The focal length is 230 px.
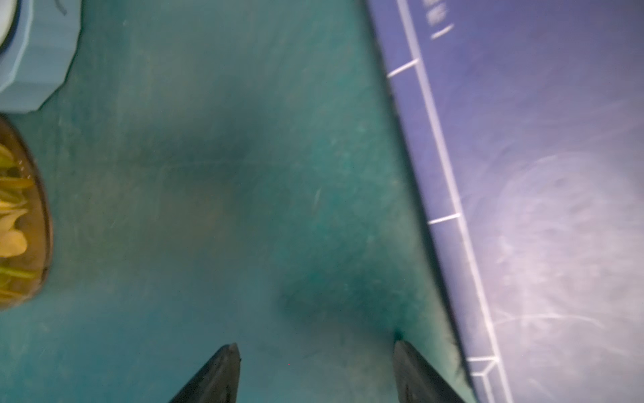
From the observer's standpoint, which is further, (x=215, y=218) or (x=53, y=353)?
(x=53, y=353)

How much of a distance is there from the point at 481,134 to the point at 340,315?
0.282ft

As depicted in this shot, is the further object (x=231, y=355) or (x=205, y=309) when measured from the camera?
(x=205, y=309)

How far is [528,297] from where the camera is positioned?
0.077 meters

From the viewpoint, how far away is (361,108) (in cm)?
8.6

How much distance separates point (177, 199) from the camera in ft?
0.390

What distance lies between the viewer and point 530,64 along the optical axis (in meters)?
0.069

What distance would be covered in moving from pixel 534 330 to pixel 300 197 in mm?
97

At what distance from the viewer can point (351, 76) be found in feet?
0.280

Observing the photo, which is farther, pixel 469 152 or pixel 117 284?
pixel 117 284

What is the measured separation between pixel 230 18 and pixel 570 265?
15.2cm

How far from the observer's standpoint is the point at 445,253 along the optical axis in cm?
8.4

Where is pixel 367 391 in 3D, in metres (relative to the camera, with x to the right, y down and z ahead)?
(0.023, 0.079, 0.105)

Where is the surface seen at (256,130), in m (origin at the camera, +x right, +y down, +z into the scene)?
(-0.028, -0.032, 0.100)

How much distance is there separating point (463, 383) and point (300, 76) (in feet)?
0.438

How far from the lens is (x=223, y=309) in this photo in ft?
0.399

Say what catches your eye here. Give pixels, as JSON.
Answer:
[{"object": "amber vase", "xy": [23, 219]}, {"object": "white pot", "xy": [34, 52]}]

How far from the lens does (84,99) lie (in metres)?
0.127
